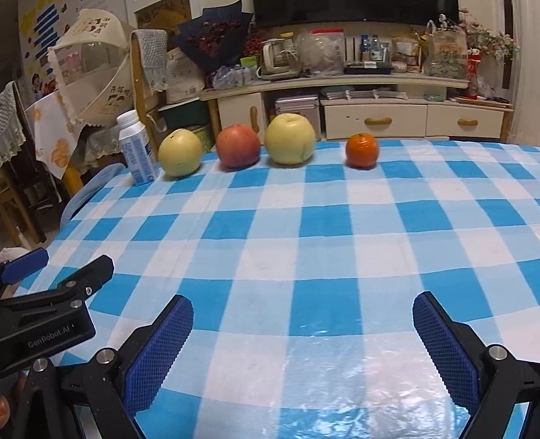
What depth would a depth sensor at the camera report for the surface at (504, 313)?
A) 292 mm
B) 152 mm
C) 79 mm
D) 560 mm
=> B
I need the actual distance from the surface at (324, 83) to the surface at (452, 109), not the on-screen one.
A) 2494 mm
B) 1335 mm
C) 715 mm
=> C
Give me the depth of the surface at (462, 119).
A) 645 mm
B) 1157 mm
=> B
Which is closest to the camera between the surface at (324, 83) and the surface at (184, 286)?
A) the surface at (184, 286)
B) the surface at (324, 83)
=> A
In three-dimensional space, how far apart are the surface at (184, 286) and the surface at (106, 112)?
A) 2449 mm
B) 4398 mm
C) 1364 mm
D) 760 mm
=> C
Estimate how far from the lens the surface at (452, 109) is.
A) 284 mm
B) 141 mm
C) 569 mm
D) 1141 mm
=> D
